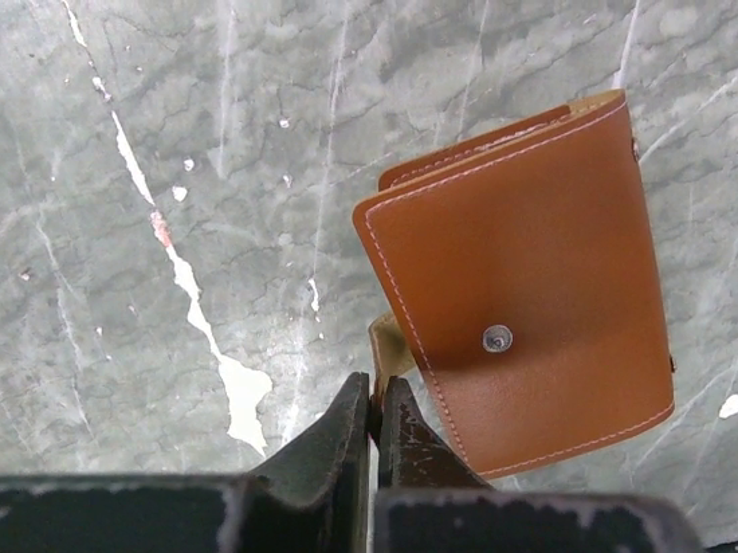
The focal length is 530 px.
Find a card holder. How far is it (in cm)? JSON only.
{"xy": [507, 240], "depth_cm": 13.9}
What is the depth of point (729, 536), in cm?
22.3
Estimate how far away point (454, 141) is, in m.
0.148
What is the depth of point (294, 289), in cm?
16.2
